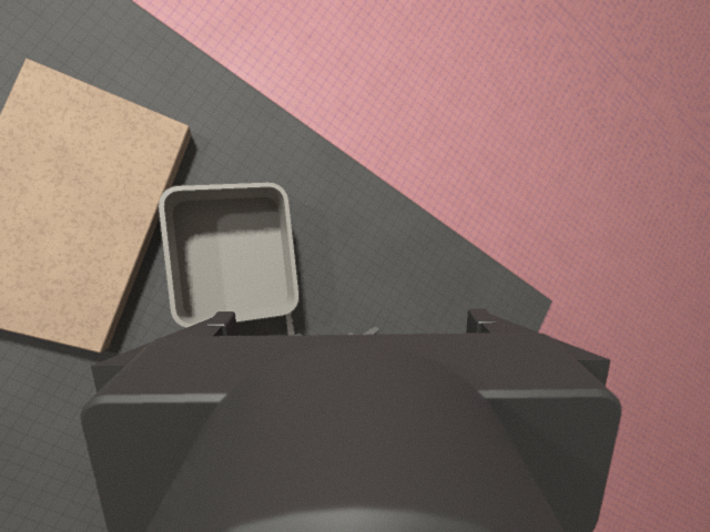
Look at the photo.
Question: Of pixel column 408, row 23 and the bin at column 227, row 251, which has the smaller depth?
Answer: It's the bin at column 227, row 251.

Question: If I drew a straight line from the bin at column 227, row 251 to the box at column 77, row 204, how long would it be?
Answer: Somewhere around 12.6 cm.

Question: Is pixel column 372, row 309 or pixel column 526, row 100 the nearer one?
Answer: Pixel column 372, row 309.

